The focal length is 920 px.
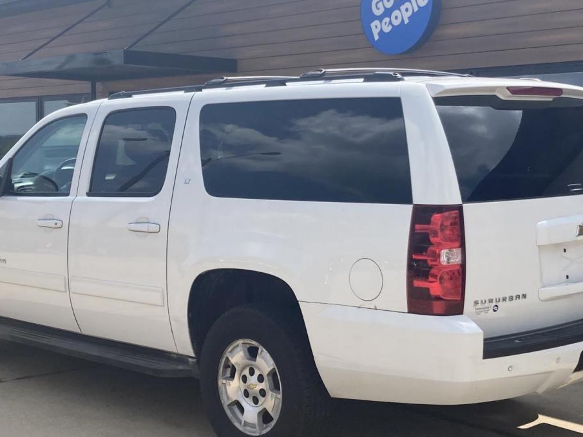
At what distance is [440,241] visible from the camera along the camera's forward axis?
13.1ft

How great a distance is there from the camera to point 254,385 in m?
4.71

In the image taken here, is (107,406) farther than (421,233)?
Yes

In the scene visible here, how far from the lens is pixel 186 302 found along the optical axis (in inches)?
197

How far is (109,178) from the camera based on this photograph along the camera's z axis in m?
5.62

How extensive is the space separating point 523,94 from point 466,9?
5091 mm

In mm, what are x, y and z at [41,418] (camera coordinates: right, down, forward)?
(-1503, 1201, 5527)

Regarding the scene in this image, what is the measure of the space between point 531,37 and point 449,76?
441 centimetres

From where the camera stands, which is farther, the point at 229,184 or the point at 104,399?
the point at 104,399

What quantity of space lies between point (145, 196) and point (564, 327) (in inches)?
95.5

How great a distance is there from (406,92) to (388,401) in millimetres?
1433

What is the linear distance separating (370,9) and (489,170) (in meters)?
6.26

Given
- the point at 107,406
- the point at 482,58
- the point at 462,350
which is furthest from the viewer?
the point at 482,58

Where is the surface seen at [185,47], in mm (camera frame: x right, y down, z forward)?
(-1452, -2332, 12580)

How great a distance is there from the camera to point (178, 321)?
16.6 feet

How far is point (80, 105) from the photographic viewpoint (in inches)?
237

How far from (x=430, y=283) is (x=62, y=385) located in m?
3.31

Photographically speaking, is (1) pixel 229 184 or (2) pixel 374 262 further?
(1) pixel 229 184

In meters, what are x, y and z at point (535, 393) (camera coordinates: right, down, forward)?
(1.17, 0.84, 4.41)

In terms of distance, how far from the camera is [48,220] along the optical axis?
581 cm

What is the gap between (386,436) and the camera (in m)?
5.26

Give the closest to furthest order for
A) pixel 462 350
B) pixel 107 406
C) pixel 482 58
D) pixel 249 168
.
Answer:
pixel 462 350
pixel 249 168
pixel 107 406
pixel 482 58

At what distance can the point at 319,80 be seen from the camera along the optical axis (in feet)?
16.3
